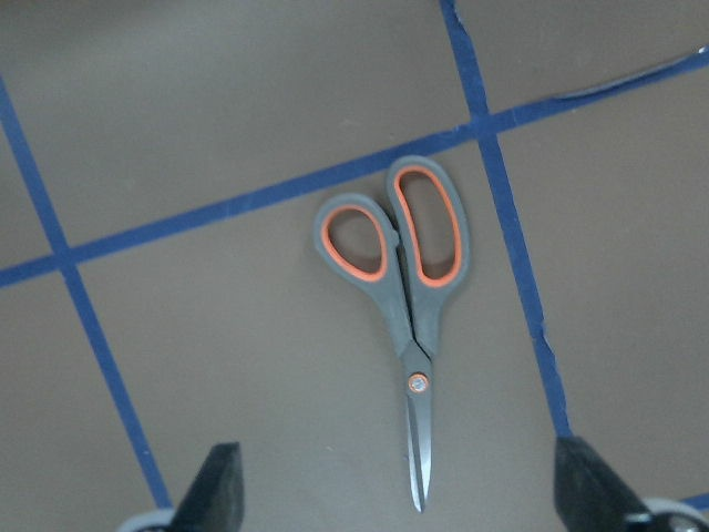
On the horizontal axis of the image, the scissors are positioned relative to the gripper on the right.
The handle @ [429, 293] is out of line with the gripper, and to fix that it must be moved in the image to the left.
